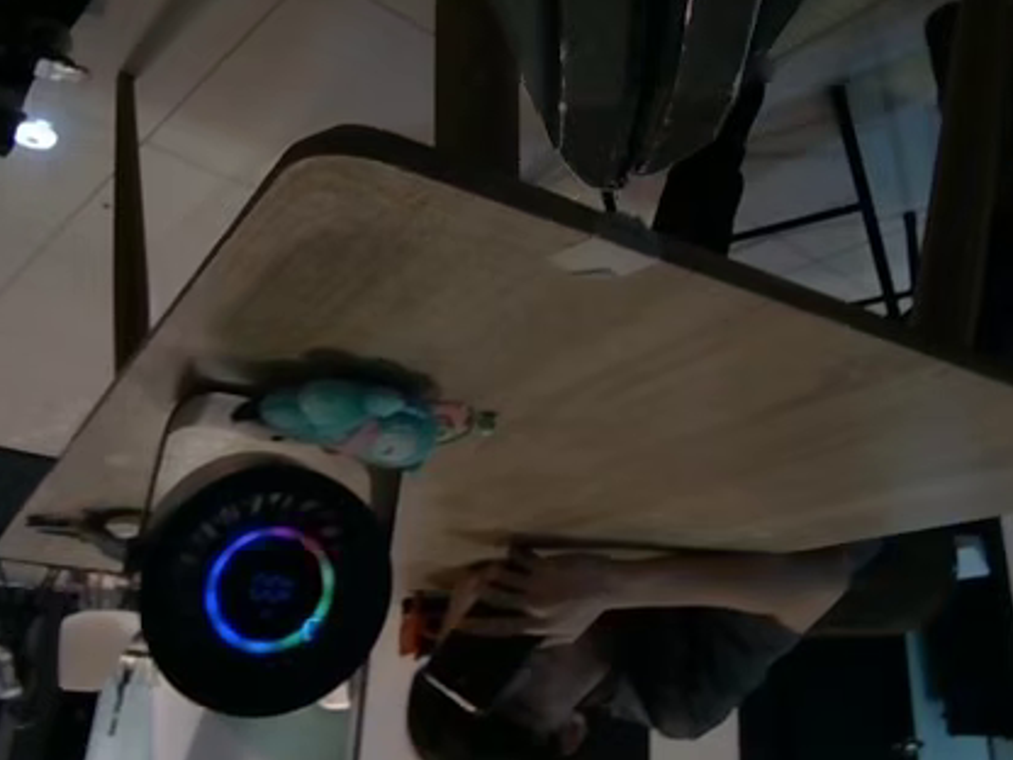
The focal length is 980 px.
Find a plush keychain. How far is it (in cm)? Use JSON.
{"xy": [378, 425], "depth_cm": 49.1}
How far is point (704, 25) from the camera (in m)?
0.08
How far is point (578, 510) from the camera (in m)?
0.80
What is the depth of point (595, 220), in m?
0.38
